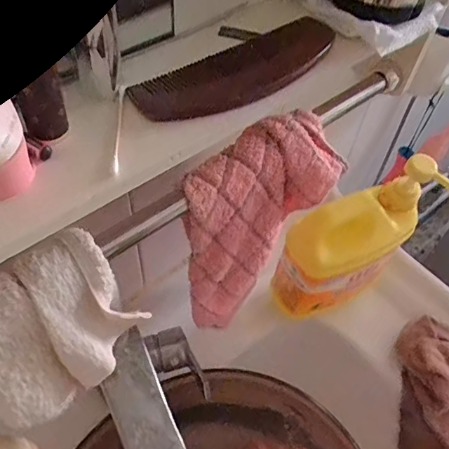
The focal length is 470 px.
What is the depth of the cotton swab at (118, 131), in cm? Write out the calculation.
Opposite edges: (121, 86), (114, 175)
Actual size ≈ 5.2 cm
Apparent size = √((121 − 114)² + (175 − 86)²) = 89 px
Depth = focal length × actual size ÷ apparent size = 470 × 5.2 ÷ 89 = 27.5 cm
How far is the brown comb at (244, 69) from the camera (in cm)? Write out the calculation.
Opposite edges: (140, 112), (335, 34)
Actual size ≈ 14.1 cm
Apparent size = √((335 − 140)² + (112 − 34)²) = 210 px
Depth = focal length × actual size ÷ apparent size = 470 × 14.1 ÷ 210 = 31.6 cm
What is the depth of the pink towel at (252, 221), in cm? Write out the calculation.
Opposite edges: (321, 126), (190, 297)
Actual size ≈ 19.6 cm
Apparent size = √((321 − 190)² + (297 − 126)²) = 215 px
Depth = focal length × actual size ÷ apparent size = 470 × 19.6 ÷ 215 = 42.8 cm
